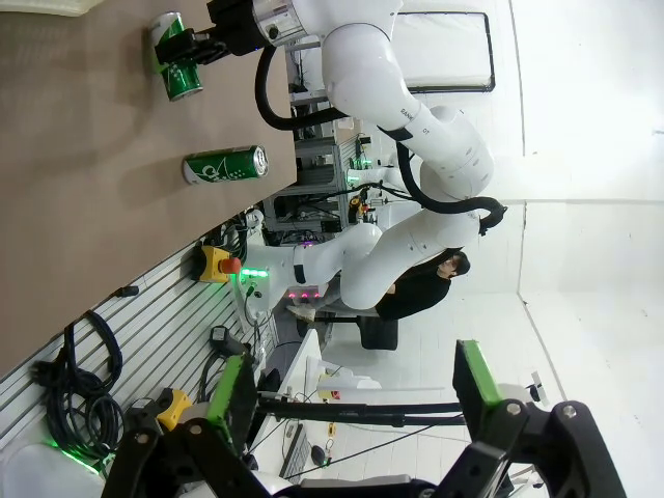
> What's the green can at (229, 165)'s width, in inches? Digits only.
1.9
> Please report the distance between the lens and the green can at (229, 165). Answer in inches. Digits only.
21.6
